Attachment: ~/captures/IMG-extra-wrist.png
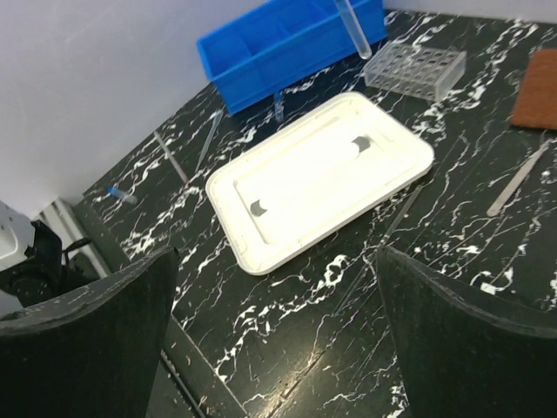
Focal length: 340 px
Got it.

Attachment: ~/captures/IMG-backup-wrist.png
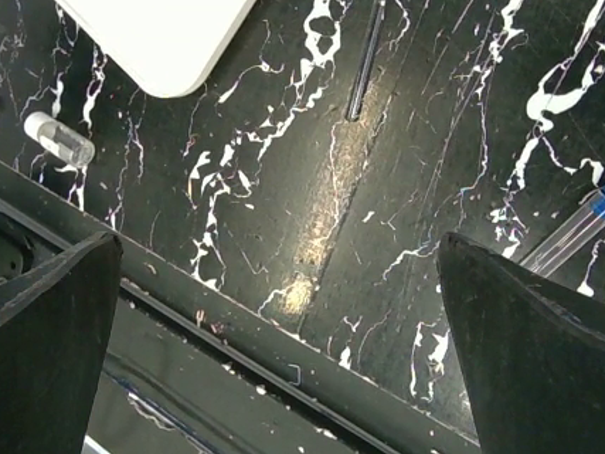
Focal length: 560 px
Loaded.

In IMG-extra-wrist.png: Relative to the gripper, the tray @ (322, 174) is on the right.
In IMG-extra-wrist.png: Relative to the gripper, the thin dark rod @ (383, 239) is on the right.
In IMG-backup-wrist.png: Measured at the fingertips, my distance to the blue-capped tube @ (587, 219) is 0.184 m.
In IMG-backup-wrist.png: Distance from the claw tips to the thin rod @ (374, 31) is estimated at 0.192 m.
